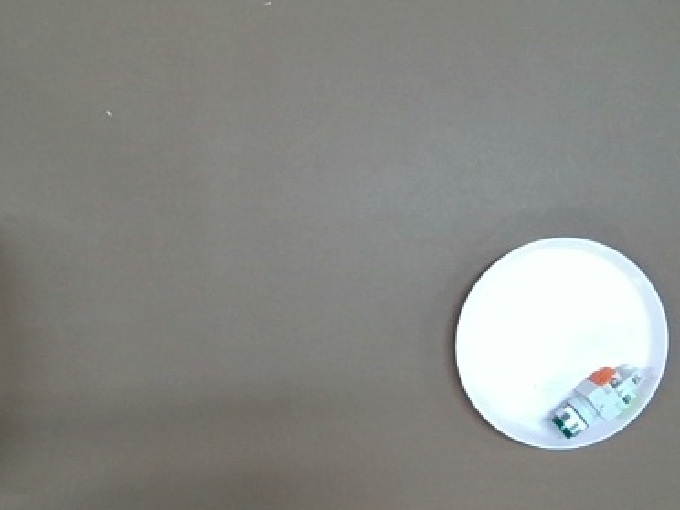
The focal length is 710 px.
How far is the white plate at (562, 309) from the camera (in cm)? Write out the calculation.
Physical span ≈ 18.5 cm
Edges: (486, 419), (637, 267)
Span in pixels = sqrt((637 - 486)^2 + (419 - 267)^2) = 214 px
Distance from the camera = focal length * physical span / span in pixels = 710 * 18.5 / 214 = 61.4 cm
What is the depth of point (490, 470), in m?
0.644
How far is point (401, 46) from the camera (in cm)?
60.8
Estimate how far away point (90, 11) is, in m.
0.608
